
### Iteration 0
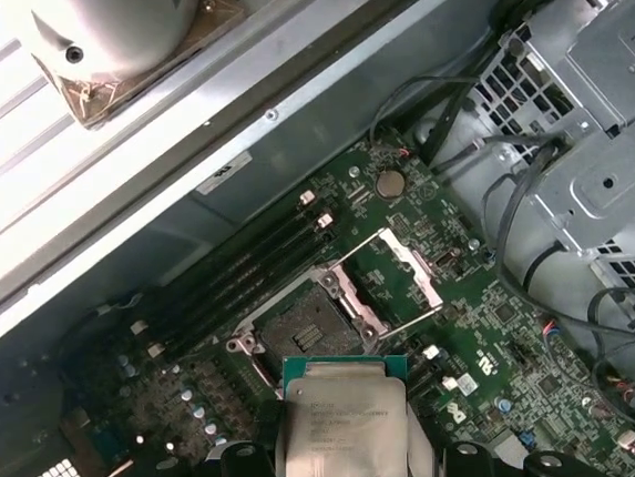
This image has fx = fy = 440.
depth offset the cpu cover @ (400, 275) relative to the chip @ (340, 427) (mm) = 162
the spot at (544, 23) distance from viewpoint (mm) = 246
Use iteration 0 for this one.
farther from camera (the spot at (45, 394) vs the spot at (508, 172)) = spot at (508, 172)
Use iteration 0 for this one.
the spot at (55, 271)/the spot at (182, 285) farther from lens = spot at (182, 285)

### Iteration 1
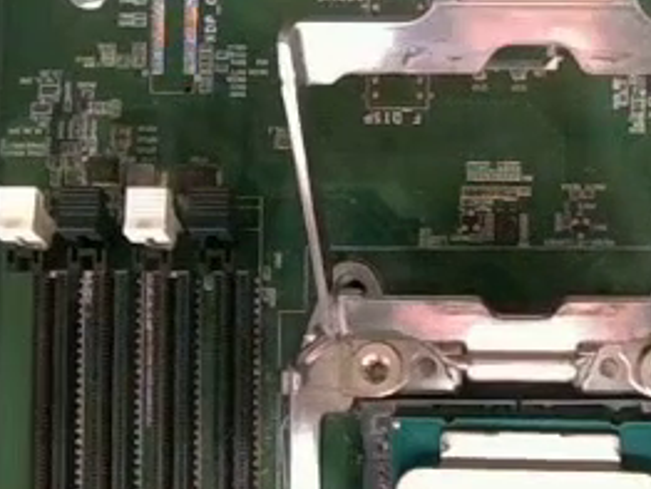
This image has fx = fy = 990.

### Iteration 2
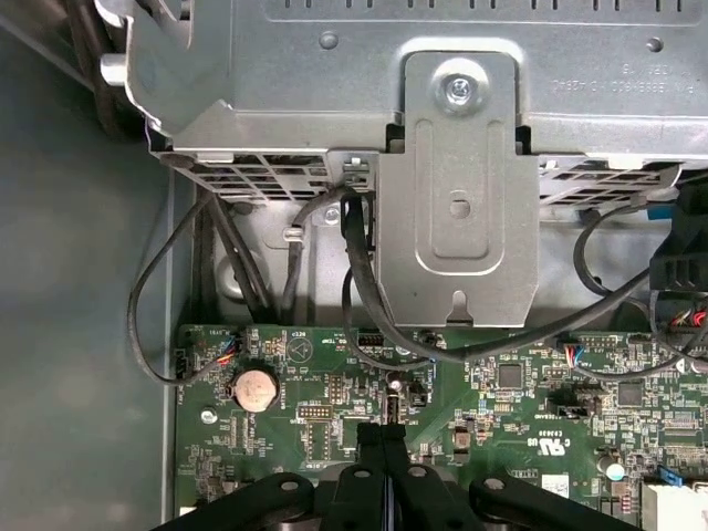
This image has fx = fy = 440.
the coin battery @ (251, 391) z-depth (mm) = 208
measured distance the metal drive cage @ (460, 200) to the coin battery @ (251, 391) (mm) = 135
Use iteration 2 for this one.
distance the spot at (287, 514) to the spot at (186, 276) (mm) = 152
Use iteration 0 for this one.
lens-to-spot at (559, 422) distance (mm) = 302
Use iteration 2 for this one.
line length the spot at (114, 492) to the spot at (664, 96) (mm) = 235
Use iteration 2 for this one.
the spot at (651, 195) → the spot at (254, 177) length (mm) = 167
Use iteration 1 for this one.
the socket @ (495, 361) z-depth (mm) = 158
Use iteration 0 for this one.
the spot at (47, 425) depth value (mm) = 253
